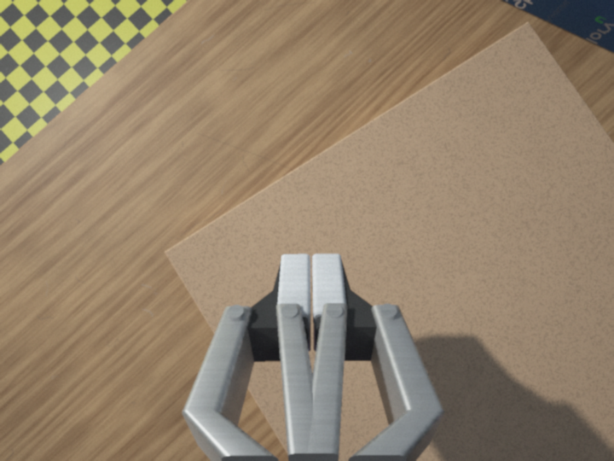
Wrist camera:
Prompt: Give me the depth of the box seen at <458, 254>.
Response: 17.0 centimetres

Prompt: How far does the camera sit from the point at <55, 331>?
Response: 19.1 centimetres

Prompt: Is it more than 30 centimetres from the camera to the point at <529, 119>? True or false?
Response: false

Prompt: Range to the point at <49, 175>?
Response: 19.6 centimetres

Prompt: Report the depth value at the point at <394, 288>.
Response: 16.9 centimetres

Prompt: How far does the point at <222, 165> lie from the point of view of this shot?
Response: 19.6 centimetres

